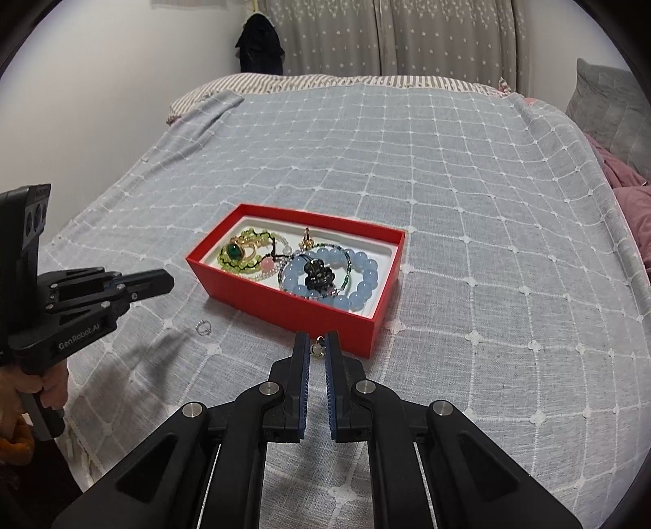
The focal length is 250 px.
The red box at (284, 303) vs the bed at (447, 183), which is nearer the lens?
The red box

how far between the red box at (284, 303) and the bed at (447, 183)
About 368 mm

From the camera, how far is pixel (311, 233)?
About 240 mm

distance camera pixel (169, 184)
About 511 mm

How far does the camera sit from pixel (400, 74)?
About 1580 mm

How far off is pixel (111, 250) from pixel (169, 184)?
About 242 mm

What's the distance to pixel (111, 250) from the camera position?
About 348 mm

Which object has the greater depth, pixel (176, 398) or pixel (176, 232)?
Pixel (176, 232)

